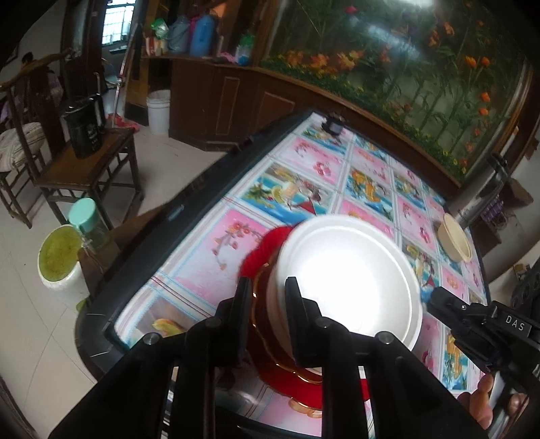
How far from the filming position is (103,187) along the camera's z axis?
0.68 meters

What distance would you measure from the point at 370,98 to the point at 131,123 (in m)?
2.11

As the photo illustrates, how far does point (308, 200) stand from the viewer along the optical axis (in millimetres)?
331

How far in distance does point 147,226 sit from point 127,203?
3.485 feet

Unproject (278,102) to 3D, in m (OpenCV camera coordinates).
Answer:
(0.072, -0.846, 1.216)

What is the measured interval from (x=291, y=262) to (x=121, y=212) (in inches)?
47.59

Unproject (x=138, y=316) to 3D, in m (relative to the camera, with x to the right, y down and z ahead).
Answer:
(-0.124, 0.084, 0.160)

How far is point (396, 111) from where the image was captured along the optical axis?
1.00 m

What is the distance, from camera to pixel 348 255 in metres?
0.19

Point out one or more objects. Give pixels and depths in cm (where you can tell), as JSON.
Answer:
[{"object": "black kettle", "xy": [84, 132]}, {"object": "teal-lidded jar", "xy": [87, 220]}, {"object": "white plate", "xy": [347, 273], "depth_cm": 19.1}, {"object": "bucket", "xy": [57, 266]}, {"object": "red gold-rimmed plate", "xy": [267, 257], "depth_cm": 19.9}, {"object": "table", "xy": [297, 189], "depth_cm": 34.0}]

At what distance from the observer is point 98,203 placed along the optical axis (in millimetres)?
609

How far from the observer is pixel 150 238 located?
215mm

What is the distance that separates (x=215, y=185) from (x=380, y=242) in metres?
0.23

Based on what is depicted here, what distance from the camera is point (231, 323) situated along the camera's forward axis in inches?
3.15

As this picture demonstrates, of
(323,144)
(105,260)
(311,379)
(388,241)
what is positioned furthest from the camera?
(323,144)

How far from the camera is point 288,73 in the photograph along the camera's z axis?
1.07m

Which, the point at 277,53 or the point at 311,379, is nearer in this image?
the point at 311,379

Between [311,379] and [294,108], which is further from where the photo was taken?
[294,108]
